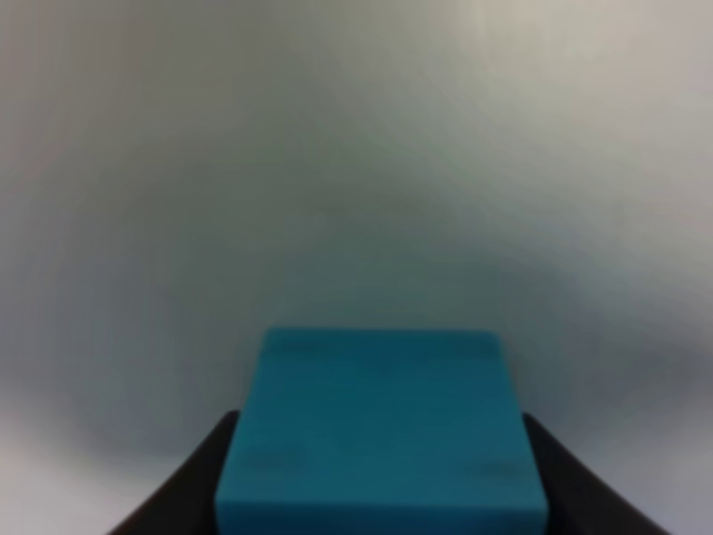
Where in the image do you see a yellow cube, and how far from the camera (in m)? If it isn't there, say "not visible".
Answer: not visible
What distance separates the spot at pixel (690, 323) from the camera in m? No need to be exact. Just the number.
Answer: 0.13
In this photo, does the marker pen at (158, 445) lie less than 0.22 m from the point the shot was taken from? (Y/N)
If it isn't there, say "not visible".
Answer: not visible
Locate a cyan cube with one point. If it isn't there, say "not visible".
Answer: (379, 430)
